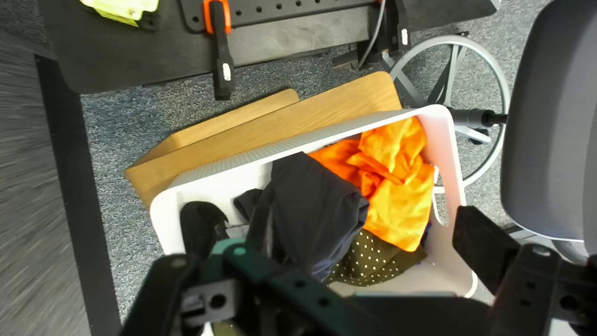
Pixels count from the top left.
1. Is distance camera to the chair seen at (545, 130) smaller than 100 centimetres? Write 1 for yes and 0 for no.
1
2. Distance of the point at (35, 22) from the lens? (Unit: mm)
1024
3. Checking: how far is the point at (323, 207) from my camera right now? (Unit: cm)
44.5
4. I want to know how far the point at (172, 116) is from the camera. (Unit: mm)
1174
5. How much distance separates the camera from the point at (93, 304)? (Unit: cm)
98.9
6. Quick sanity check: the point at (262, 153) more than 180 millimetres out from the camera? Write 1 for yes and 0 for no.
1
